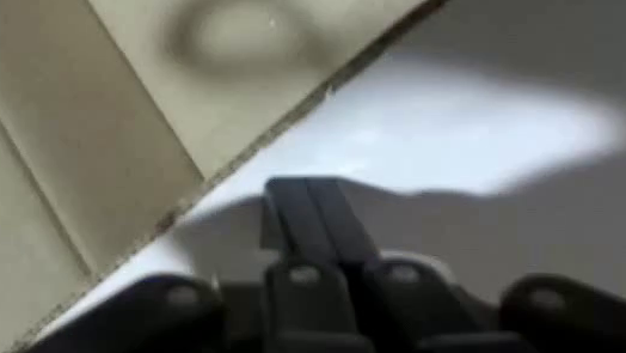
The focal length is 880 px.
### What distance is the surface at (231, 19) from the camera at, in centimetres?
about 39.0 cm

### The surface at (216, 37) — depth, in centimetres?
about 39.5 cm

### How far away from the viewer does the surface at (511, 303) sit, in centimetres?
about 13.0 cm

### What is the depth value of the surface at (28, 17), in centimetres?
about 38.8 cm

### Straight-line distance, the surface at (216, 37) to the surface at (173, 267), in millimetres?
about 230 mm

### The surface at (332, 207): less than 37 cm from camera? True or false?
true

